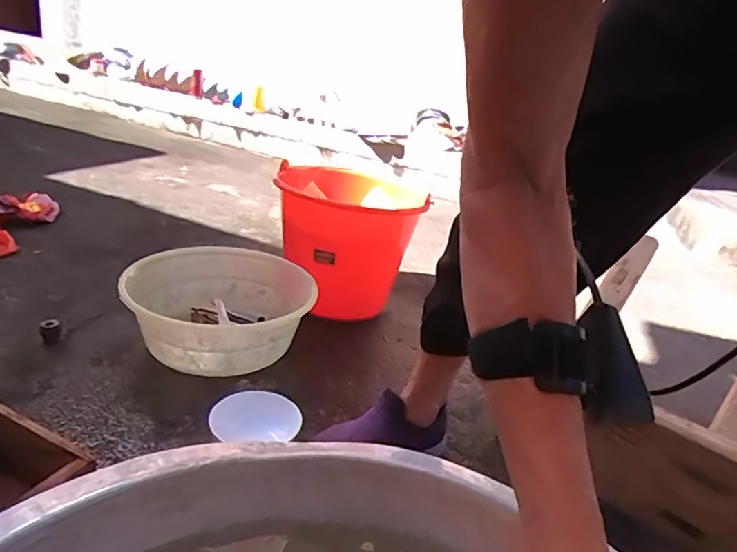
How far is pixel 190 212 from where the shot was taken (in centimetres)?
164.1

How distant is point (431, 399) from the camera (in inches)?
25.84

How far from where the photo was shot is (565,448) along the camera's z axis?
0.253 meters

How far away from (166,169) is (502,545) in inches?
85.38

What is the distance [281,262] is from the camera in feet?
3.583

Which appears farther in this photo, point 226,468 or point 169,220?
point 169,220

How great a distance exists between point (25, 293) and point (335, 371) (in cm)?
63.8

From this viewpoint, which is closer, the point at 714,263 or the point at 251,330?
the point at 251,330

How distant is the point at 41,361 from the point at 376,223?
0.623m

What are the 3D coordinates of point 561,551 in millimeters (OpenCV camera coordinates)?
(89, 127, 233)

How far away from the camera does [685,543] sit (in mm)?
624

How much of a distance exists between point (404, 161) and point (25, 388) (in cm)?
196.7

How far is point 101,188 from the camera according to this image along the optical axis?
179.7cm

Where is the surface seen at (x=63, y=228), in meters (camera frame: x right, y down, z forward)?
(-0.810, -0.126, 1.373)

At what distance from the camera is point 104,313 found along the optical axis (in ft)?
3.146

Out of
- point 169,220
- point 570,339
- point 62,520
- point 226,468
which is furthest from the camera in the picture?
point 169,220

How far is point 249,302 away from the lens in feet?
3.457

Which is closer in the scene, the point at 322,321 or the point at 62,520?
the point at 62,520

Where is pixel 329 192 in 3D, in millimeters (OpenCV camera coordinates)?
(-88, -193, 1173)

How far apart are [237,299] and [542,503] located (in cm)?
87.8

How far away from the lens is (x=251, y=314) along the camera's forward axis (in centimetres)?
104.0

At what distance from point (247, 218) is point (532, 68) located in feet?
4.931

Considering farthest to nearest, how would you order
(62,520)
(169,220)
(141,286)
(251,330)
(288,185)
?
(169,220)
(288,185)
(141,286)
(251,330)
(62,520)
